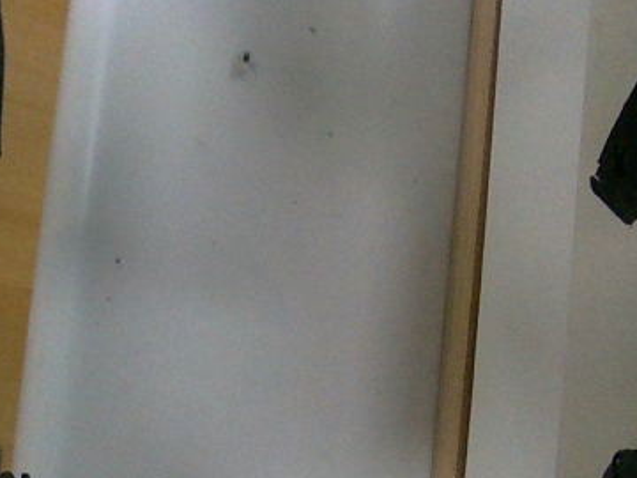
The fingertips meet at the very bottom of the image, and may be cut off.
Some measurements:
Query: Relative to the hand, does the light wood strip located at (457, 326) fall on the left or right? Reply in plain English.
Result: The light wood strip located at (457, 326) lies to the gripper's right.
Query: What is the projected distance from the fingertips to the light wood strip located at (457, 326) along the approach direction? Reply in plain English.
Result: Projected onto the approach axis, the distance from the fingertips to the light wood strip located at (457, 326) comes to 186 mm.
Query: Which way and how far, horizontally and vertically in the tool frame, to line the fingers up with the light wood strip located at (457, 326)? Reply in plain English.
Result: The alignment correction needed for the light wood strip located at (457, 326) in the gripper's frame is 91 mm right and 86 mm down.
